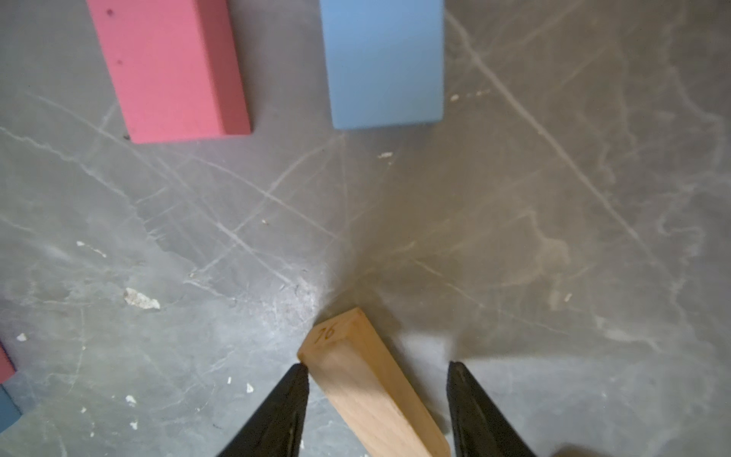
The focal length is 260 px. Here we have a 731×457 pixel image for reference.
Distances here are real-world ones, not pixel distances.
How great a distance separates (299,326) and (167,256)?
0.058m

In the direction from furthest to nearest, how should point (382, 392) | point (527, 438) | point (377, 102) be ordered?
point (527, 438)
point (382, 392)
point (377, 102)

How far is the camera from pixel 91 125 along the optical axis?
8.9 centimetres

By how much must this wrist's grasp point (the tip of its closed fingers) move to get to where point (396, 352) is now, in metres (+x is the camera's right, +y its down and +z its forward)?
(0.009, -0.004, 0.010)

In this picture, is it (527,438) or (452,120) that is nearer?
(452,120)

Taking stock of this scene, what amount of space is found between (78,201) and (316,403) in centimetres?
12.2

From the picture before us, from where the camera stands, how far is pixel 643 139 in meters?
0.076

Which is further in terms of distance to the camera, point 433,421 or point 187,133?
point 433,421

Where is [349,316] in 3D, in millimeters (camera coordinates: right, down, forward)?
(-9, 30, 96)

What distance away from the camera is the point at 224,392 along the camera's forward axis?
12.0cm

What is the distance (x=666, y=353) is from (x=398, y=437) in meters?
0.104

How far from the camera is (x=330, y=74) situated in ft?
0.211

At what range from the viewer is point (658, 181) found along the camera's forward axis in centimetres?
7.9

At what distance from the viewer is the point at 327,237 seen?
0.093 metres

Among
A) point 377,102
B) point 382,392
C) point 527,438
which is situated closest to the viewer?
point 377,102

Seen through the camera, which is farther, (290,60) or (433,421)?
(433,421)

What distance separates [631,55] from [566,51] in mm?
17

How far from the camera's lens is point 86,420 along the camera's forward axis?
0.442 ft

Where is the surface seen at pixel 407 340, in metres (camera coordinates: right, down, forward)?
(0.014, 0.042, 0.103)

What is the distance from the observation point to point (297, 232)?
0.308 feet

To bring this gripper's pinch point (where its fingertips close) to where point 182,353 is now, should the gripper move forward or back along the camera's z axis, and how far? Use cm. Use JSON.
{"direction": "forward", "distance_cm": 2.0}

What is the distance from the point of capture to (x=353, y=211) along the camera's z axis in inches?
3.54

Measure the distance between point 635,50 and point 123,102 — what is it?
5.55 inches

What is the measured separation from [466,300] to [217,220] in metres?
0.096

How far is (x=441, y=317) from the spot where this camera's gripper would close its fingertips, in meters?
0.032

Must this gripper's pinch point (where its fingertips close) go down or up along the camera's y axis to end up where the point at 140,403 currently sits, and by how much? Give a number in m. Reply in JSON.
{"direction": "down", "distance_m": 0.030}

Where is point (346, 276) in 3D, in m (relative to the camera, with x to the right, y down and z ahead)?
(-0.010, 0.017, 0.098)
